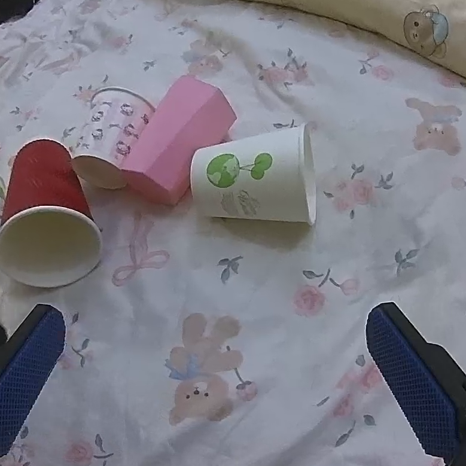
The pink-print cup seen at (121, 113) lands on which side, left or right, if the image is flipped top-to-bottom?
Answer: left
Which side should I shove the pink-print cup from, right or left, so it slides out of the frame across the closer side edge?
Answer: right
